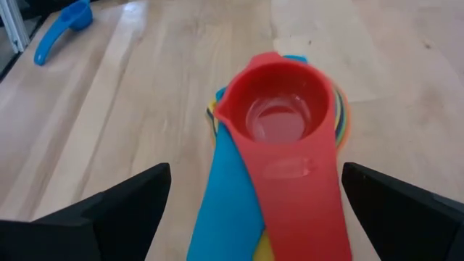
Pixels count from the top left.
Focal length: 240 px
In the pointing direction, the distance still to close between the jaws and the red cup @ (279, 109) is 5 centimetres.
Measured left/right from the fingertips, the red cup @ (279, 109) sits 2 centimetres right.
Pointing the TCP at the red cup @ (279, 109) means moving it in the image up.
